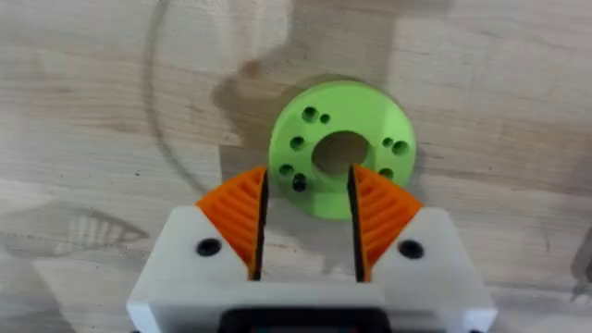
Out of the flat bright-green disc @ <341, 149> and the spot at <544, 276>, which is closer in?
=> the flat bright-green disc @ <341, 149>
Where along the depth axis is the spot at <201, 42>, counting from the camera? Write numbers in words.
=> nineteen centimetres
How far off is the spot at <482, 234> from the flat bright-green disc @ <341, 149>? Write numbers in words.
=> thirteen centimetres
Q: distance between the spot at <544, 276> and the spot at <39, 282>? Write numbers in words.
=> forty centimetres
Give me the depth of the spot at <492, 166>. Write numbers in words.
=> twenty-three centimetres
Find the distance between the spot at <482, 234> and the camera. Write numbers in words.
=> twenty-five centimetres
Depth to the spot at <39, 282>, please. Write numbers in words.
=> twenty-six centimetres
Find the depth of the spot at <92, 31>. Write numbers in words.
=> nineteen centimetres
